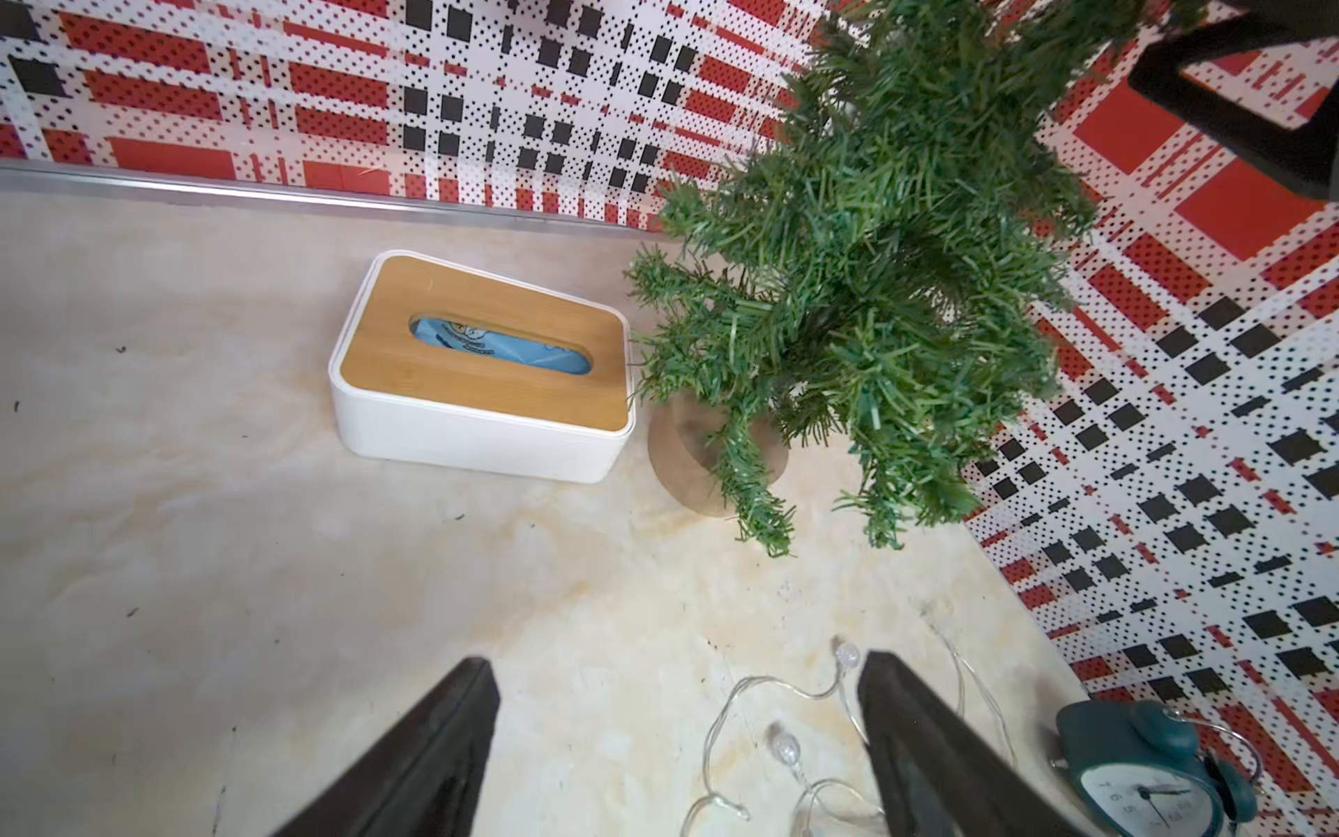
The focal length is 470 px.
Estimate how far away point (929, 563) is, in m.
0.466
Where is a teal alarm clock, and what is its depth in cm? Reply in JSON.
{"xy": [1141, 771], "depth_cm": 34.6}
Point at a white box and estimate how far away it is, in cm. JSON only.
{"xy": [392, 425], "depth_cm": 27.7}
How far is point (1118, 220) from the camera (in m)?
0.451
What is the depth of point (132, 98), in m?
0.345
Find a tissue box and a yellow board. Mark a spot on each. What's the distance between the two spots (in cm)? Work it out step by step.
Tissue box: at (439, 405), depth ≈ 27.3 cm
Yellow board: at (392, 364), depth ≈ 27.6 cm
Gap across the image ≈ 3.7 cm
Depth gap = 27.6 - 27.3 = 0.3 cm
Total distance = sqrt(gap across the image^2 + depth gap^2) = sqrt(3.7^2 + 0.3^2) = 3.7 cm
